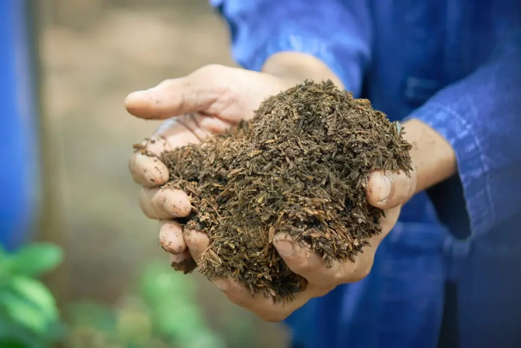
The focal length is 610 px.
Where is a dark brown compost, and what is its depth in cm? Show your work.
Location: (288, 183)
Endpoints: (184, 269), (388, 121)
Size in the image = sqrt((388 - 184)**2 + (269 - 121)**2) = 252 px
True size ~ 18.0 cm
Depth = focal length * true size / size in the image = 610 * 18.0 / 252 = 43.6 cm
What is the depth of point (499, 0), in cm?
50.1
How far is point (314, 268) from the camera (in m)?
0.418
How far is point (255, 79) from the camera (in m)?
0.540
